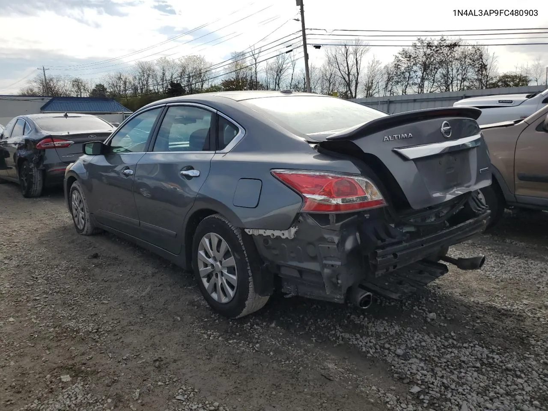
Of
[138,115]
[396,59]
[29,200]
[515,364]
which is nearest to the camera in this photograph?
[515,364]

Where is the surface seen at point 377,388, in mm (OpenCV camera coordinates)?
(567, 1007, 2301)

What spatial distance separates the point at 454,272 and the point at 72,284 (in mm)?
3489

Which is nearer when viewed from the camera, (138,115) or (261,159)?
(261,159)

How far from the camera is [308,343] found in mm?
2770

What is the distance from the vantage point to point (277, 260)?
2.66m

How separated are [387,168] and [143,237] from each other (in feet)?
8.13

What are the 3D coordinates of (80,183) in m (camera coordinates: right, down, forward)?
(-2.32, -0.26, 5.03)

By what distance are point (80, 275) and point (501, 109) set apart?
8.46m

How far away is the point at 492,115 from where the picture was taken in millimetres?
8656

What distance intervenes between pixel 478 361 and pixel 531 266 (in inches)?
75.2

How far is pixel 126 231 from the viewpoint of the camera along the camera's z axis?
427 centimetres

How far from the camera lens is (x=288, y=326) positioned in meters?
2.98

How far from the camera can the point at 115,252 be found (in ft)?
15.3

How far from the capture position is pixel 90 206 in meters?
4.91

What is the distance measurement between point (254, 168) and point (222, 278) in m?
0.86

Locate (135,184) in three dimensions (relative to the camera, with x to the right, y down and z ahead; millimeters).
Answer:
(-1285, -192, 3877)

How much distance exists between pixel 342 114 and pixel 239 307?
175 cm

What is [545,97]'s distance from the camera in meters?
8.50

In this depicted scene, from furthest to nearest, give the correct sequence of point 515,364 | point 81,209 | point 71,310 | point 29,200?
1. point 29,200
2. point 81,209
3. point 71,310
4. point 515,364

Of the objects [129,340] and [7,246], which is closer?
[129,340]

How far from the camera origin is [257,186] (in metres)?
2.67
